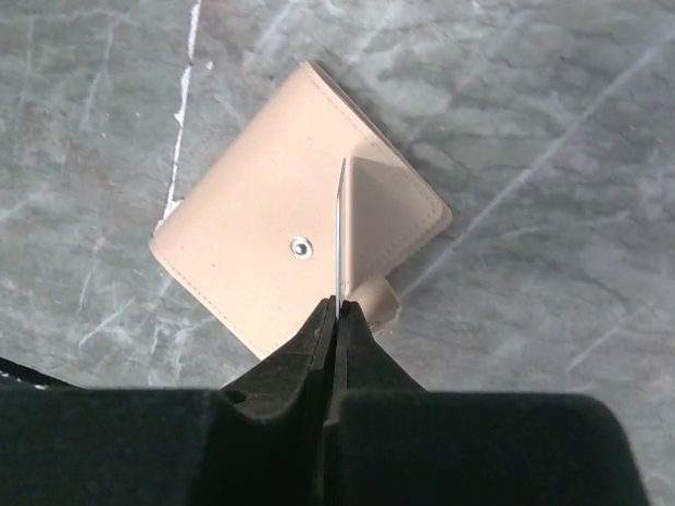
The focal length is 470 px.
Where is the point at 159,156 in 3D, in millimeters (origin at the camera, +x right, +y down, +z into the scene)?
(-75, -41, 202)

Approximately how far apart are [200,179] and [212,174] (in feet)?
0.05

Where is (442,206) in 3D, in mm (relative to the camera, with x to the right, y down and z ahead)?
(38, -17, 169)

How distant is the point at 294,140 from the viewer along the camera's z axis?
16.9 centimetres

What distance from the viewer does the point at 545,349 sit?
20.2 cm

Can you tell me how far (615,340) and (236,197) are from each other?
0.549ft

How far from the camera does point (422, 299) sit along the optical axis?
0.20 m

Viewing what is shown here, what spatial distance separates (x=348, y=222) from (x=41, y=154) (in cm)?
14.7

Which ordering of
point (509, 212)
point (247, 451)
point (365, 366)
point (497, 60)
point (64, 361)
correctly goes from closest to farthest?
point (247, 451) < point (365, 366) < point (497, 60) < point (509, 212) < point (64, 361)

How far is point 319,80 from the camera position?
164 mm

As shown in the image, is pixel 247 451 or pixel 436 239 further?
pixel 436 239

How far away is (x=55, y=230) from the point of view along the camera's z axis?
0.755ft

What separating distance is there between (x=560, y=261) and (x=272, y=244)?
115mm

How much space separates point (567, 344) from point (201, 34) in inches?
7.67

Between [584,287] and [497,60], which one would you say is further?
[584,287]

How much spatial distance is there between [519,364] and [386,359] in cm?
13.8

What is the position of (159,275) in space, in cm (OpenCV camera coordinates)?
(-8.5, 1.1, 22.9)

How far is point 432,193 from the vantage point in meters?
0.17

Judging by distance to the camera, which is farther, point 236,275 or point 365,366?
point 236,275

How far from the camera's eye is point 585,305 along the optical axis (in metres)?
0.19

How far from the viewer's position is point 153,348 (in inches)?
9.79

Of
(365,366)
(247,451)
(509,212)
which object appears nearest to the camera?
(247,451)

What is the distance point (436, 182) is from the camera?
0.598 ft
